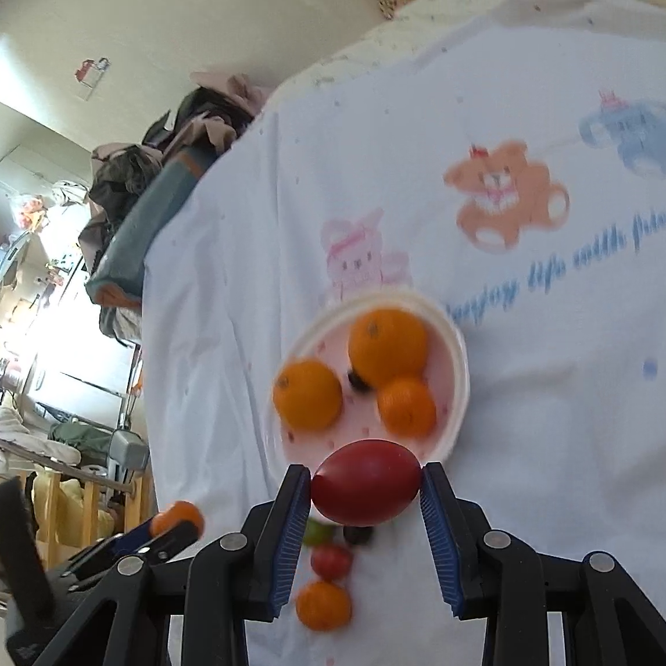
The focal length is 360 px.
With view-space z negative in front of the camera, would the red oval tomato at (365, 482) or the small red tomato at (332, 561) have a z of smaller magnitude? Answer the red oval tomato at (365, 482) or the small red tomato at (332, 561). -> the red oval tomato
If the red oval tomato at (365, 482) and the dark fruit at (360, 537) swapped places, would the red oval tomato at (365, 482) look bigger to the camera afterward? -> no
